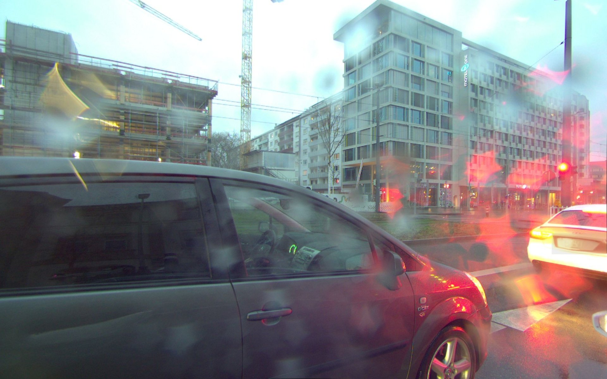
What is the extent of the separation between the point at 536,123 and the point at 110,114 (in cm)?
9161

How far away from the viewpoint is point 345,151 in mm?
66133

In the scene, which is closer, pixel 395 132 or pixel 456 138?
pixel 395 132

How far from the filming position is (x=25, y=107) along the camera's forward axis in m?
33.4

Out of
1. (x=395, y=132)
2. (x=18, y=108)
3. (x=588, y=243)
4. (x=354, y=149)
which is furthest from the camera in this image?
(x=354, y=149)

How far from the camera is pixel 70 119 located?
3654cm

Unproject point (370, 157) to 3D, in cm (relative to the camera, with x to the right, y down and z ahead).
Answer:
(1230, -623, 5923)

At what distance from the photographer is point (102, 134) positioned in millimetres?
37025

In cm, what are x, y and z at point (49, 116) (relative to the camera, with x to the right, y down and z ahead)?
(-2927, -825, 3548)

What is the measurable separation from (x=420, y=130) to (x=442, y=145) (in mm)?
6494

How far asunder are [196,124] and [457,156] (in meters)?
51.0

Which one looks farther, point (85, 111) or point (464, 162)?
point (464, 162)

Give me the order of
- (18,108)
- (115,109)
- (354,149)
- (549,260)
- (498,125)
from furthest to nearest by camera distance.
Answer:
(498,125)
(354,149)
(115,109)
(18,108)
(549,260)

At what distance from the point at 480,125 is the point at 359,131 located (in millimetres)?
26136

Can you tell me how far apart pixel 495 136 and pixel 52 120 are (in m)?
78.3

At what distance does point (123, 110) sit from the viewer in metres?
40.9

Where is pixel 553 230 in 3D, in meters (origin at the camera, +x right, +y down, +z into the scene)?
(4.29, 0.65, 5.40)

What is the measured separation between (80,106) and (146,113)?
734 centimetres

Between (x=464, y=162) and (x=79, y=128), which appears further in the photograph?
(x=464, y=162)

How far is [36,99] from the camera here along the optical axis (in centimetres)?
3496

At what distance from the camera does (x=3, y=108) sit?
1322 inches

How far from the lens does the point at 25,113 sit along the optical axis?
113 ft

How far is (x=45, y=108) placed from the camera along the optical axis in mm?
33959
